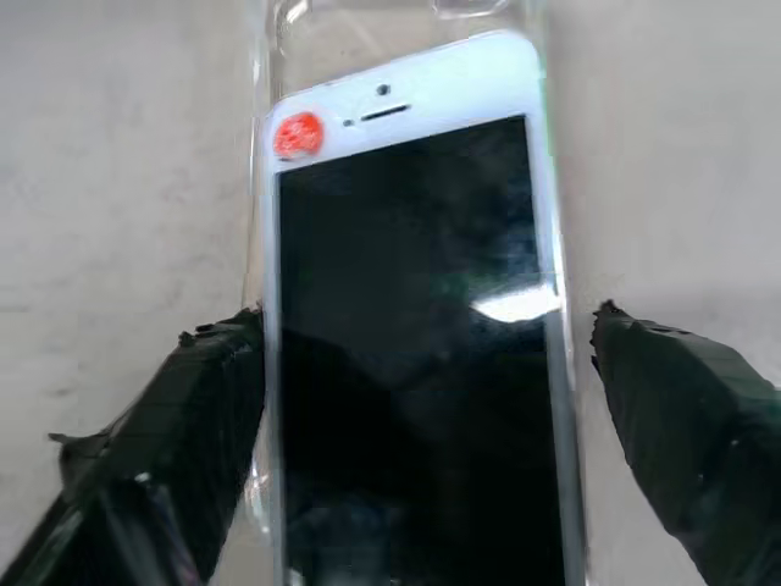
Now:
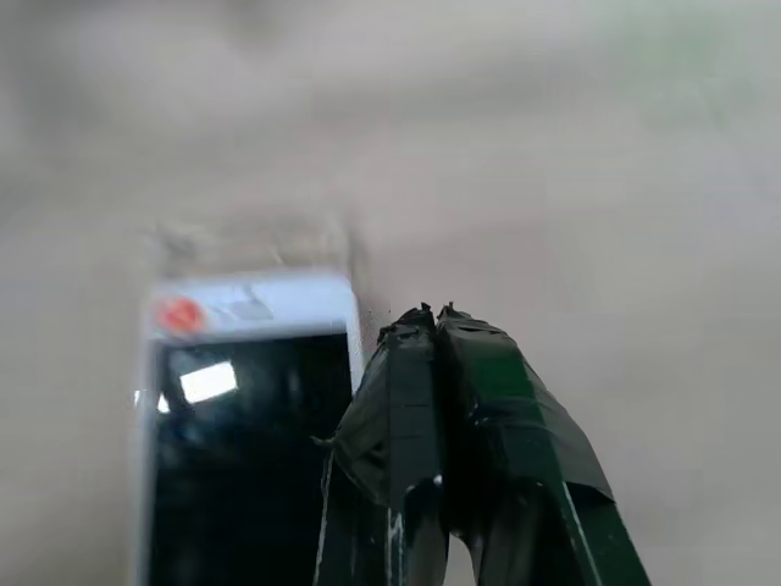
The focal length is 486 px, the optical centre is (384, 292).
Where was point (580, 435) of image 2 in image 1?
on the gripper
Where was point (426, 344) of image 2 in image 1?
on the gripper
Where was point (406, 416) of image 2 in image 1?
on the gripper
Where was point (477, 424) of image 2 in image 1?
on the gripper
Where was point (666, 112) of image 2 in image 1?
out of view
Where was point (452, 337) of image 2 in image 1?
on the gripper
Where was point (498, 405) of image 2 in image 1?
on the gripper
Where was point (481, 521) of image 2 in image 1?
on the gripper
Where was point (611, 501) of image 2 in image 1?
on the gripper
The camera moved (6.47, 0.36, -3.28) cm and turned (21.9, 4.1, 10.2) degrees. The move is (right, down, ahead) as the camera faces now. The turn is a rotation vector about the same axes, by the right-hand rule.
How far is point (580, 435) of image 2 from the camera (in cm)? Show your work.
In image 1: it moves with the camera, so can't triangulate
Estimated depth ≈ 6.3 cm
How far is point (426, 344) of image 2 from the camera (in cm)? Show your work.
In image 1: it moves with the camera, so can't triangulate
Estimated depth ≈ 7.8 cm
